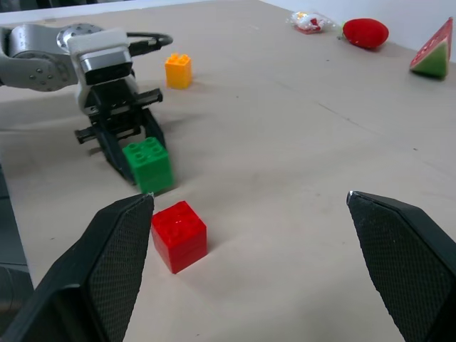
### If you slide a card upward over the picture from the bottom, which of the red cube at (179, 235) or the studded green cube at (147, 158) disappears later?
the studded green cube

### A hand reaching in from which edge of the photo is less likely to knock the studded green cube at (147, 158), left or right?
right

